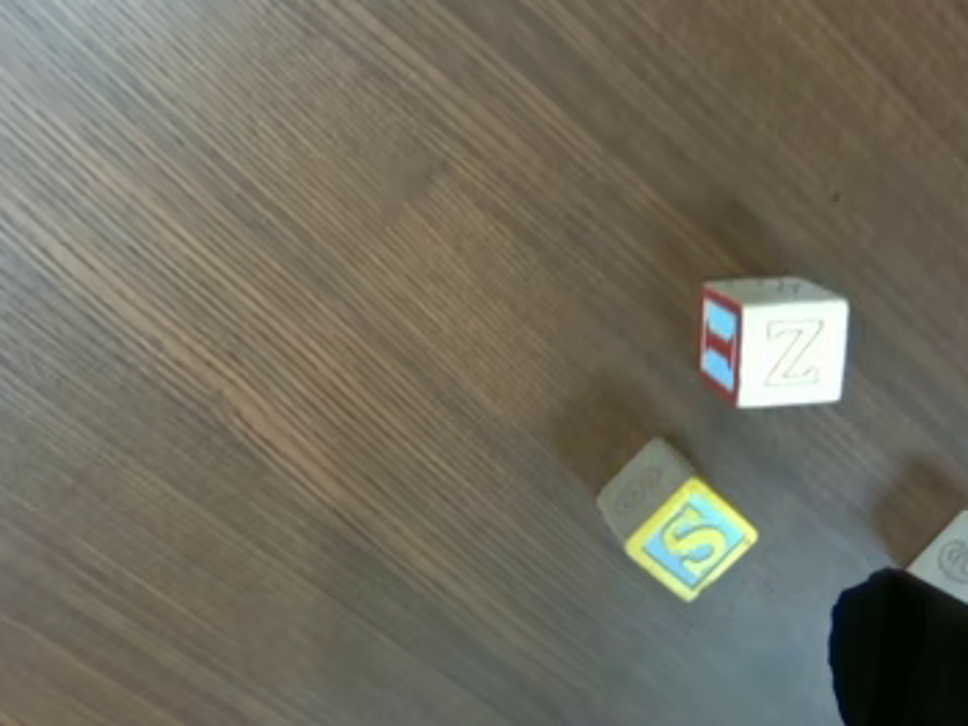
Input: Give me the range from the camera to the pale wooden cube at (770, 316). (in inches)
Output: 9.5 inches
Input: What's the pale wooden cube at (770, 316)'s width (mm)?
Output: 39 millimetres
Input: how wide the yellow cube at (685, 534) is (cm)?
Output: 4.0 centimetres
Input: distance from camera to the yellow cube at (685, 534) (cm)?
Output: 25.5 centimetres
